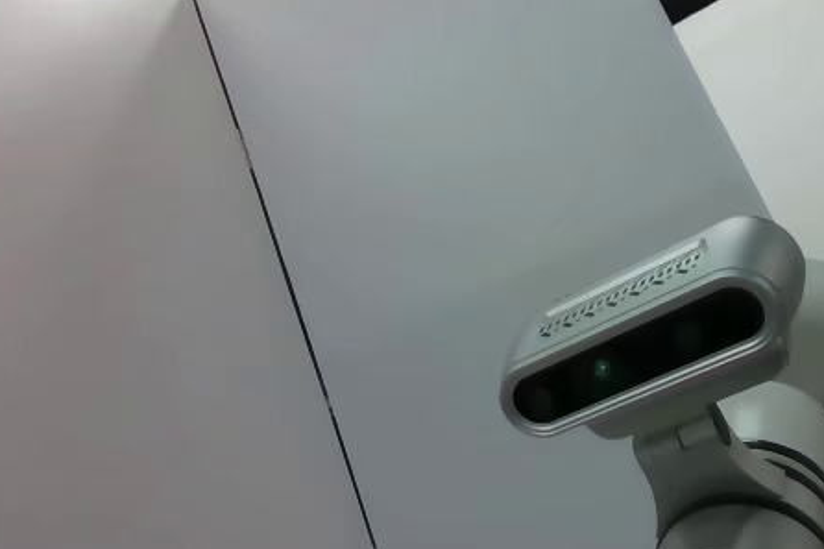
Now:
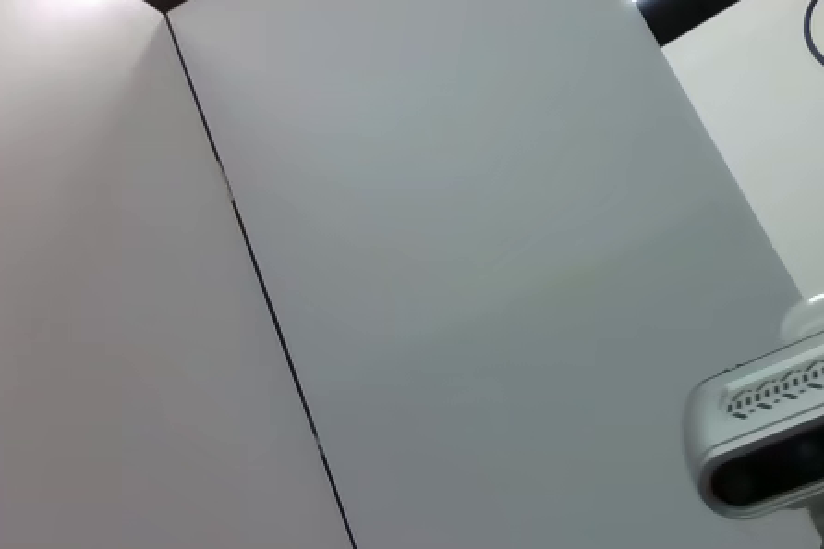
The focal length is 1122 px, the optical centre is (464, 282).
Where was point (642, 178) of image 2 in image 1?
[654, 154]
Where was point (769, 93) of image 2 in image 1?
[793, 67]
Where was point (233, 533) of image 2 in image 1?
[247, 493]
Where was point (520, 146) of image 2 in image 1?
[534, 120]
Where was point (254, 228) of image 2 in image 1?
[272, 196]
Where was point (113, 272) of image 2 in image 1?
[133, 237]
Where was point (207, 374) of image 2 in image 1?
[224, 338]
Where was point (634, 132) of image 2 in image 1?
[648, 108]
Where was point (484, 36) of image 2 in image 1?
[502, 9]
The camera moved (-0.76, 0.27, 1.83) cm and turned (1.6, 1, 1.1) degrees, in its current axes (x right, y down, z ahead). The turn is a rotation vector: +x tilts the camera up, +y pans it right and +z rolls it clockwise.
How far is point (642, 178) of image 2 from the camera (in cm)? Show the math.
Same point in image 1: (654, 154)
Lens distortion: small
Without the rotation = (654, 154) rotated by (-1.6, -1, -1.1) degrees = (631, 183)
Shift in x = 631 − 642 = -11 px
Pixels from centre = 631 − 464 = 167 px
Depth = (focal length × move right − pixels from centre × move ahead) ÷ shift = (1122 × (-0.76) − 167 × 1.83) ÷ (-11) = (-852.72 − 305.61) ÷ (-11) = -1158.33 ÷ (-11) = 105.3 cm
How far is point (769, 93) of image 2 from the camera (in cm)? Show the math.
Same point in image 1: (793, 67)
Lens distortion: small
Without the rotation = (793, 67) rotated by (-1.6, -1, -1.1) degrees = (766, 94)
Shift in x = 766 − 769 = -3 px, too small to triangulate
Depth by eye ≈ 396.2 cm
